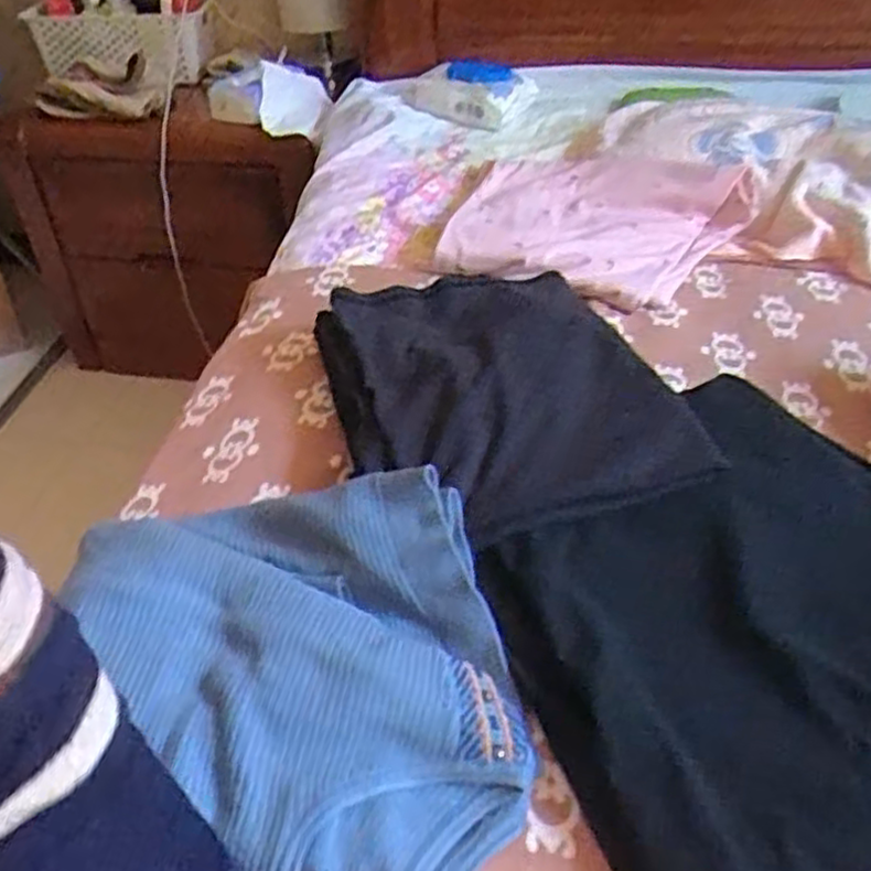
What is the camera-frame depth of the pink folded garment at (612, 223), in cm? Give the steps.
Edge pixels: (449, 218), (728, 241)
True size parallel to the image plane ≈ 31.5 cm
Apparent size = √((728 - 449)² + (241 - 218)²) = 280 px
Focal length ≈ 790 px
Distance from the camera = focal length × true size / apparent size = 790 × 31.5 / 280 = 88.9 cm
